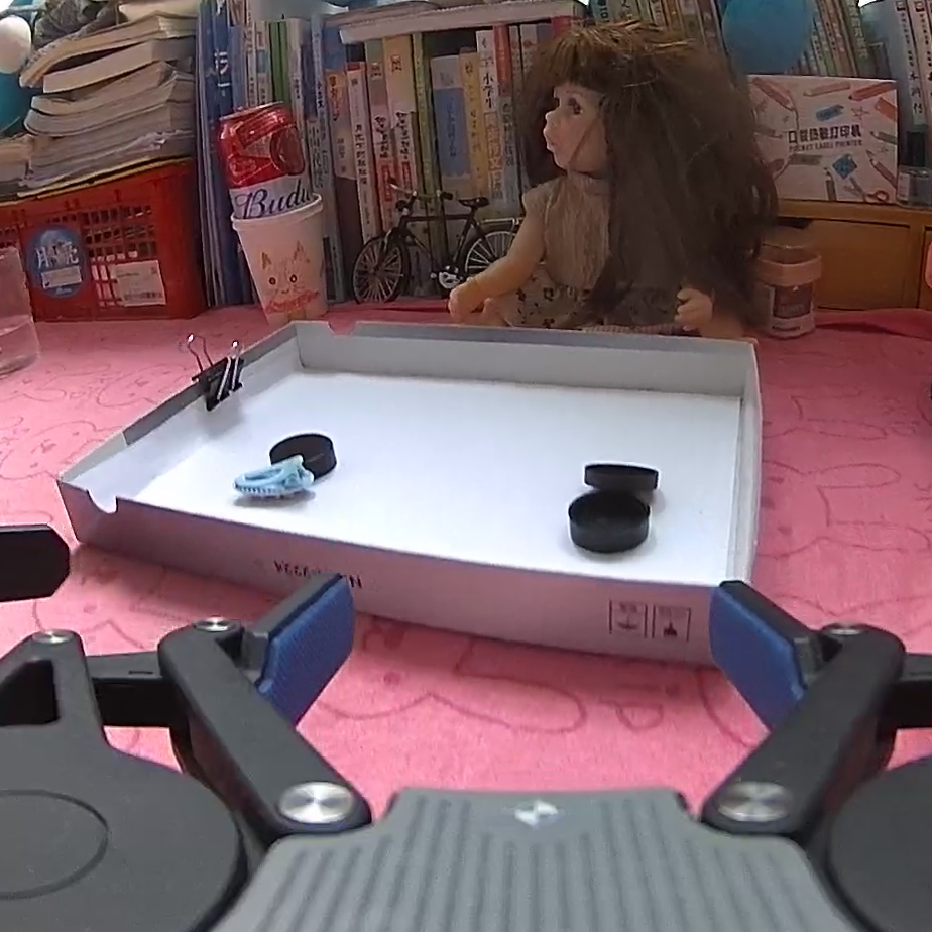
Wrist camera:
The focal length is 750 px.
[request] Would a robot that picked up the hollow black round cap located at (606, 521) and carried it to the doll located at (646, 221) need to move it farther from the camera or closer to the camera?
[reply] farther
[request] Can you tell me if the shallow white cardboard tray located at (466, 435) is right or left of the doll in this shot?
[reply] left
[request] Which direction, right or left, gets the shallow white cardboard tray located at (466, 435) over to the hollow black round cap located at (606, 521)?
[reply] right
